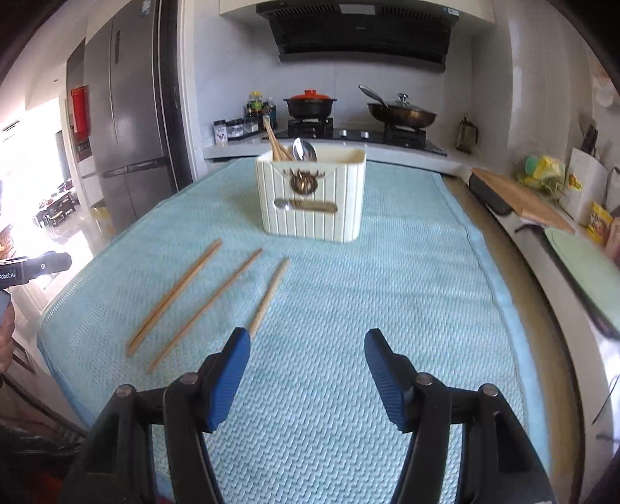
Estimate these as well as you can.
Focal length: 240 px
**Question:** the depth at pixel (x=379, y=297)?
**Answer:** Approximately 27.7 centimeters.

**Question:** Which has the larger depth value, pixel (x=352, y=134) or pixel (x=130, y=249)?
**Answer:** Pixel (x=352, y=134).

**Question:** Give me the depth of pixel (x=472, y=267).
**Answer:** Approximately 31.5 centimeters.

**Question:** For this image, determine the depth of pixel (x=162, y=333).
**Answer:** Approximately 23.5 centimeters.

